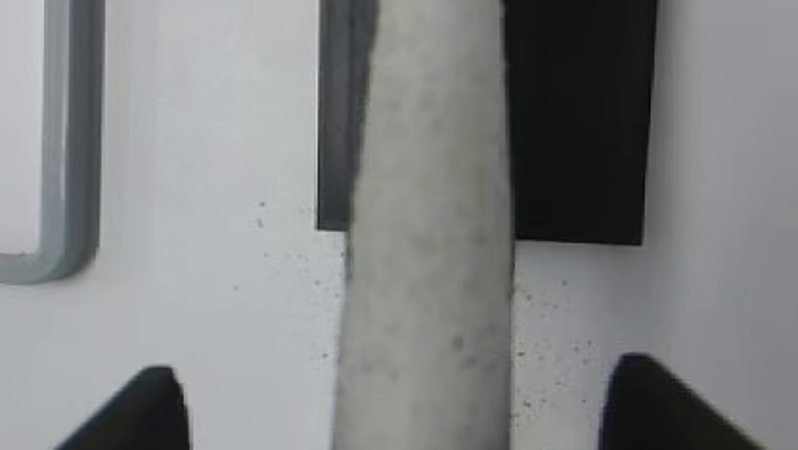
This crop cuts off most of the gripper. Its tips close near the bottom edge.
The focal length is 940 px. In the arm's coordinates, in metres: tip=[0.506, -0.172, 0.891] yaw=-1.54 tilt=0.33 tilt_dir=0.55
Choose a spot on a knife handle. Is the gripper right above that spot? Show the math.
Knife handle: pixel (421, 316)
Where the gripper would land: (396, 439)
Gap right in the picture ≈ 0.007 m
Gap up in the picture ≈ 0.023 m
Picture right, in the arm's axes = (cos(yaw), sin(yaw)) = (cos(-1.54), sin(-1.54)) = (0.031, -1.000)
Picture up, in the arm's axes = (-sin(yaw), cos(yaw)) = (1.000, 0.031)
Move = gap right × picture right + gap up × picture up = 0.007 × (0.031, -1.000) + 0.023 × (1.000, 0.031) = (0.023, -0.006) m
Target = tip + move = (0.506, -0.172) + (0.023, -0.006) = (0.529, -0.178) m
Distance to move = √(0.023² + (-0.006)²) = 0.024 m
Lined up (within 0.02 m)? 0.024 ≥ 0.02, so no
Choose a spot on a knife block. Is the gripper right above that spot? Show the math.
Knife block: pixel (586, 31)
Where the gripper would land: (396, 439)
Gap right in the picture ≈ 0.027 m
Gap up in the picture ≈ 0.059 m
Picture right, in the arm's axes = (cos(yaw), sin(yaw)) = (cos(-1.54), sin(-1.54)) = (0.031, -1.000)
Picture up, in the arm's axes = (-sin(yaw), cos(yaw)) = (1.000, 0.031)
Move = gap right × picture right + gap up × picture up = 0.027 × (0.031, -1.000) + 0.059 × (1.000, 0.031) = (0.060, -0.025) m
Target = tip + move = (0.506, -0.172) + (0.060, -0.025) = (0.566, -0.197) m
Distance to move = √(0.060² + (-0.025)²) = 0.065 m
Lined up (within 0.02 m)? 0.065 ≥ 0.02, so no
